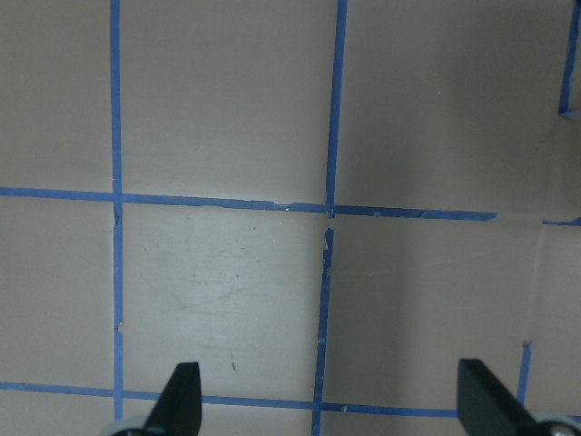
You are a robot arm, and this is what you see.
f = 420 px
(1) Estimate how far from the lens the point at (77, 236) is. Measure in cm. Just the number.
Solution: 48
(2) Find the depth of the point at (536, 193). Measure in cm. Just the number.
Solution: 46
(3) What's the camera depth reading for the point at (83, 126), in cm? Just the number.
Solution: 46
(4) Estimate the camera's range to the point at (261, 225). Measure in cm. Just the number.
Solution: 47
